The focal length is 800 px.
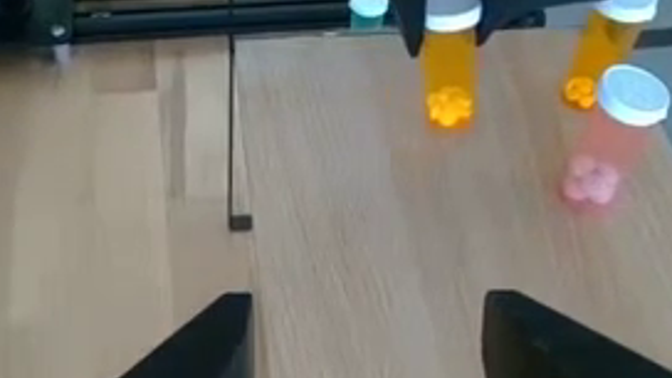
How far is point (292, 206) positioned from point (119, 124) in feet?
0.894

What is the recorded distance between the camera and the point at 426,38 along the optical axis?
1.103 ft

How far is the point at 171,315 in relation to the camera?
1.499 feet

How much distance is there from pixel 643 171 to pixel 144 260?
0.289 metres

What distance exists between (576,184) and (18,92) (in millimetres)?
413

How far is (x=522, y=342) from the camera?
3.77 inches

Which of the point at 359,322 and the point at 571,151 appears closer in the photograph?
the point at 359,322

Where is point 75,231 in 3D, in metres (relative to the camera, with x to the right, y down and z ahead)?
(-0.164, 0.026, 0.491)

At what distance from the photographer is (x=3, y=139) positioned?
0.538m

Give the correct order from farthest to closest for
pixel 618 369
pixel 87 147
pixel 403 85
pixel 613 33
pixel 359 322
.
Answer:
pixel 87 147
pixel 403 85
pixel 613 33
pixel 359 322
pixel 618 369

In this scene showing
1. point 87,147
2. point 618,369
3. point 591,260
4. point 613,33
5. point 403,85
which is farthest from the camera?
point 87,147

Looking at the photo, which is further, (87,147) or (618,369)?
(87,147)

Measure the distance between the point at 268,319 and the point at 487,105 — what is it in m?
0.155

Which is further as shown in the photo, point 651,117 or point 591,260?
point 591,260

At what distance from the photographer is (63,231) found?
49.0 cm

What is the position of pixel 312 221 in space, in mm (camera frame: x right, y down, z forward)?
(-10, 13, 322)

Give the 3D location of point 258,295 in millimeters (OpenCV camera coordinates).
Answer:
(-30, 40, 296)

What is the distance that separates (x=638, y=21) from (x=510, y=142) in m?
0.073

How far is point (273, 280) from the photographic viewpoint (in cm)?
30.1

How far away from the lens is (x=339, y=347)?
0.284 m

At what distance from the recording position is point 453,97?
359 millimetres

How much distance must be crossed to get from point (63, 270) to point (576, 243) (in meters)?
0.302

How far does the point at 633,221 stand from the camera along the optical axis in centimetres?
33.3
